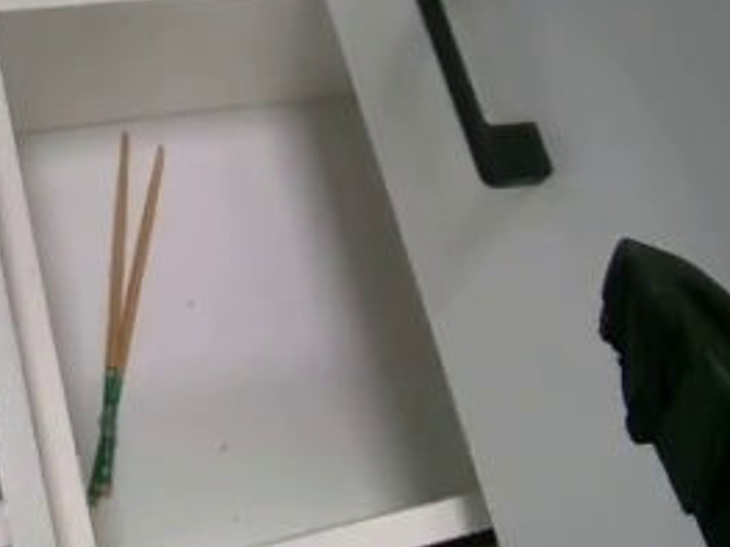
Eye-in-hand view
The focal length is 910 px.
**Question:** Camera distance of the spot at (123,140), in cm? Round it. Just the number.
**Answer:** 56

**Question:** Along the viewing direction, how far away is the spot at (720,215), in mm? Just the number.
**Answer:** 261

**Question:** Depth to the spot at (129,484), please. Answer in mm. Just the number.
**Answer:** 500

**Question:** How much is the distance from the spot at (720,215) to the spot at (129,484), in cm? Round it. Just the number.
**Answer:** 36

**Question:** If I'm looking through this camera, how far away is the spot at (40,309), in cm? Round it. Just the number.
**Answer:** 40

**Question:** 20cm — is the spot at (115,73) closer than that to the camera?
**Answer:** no

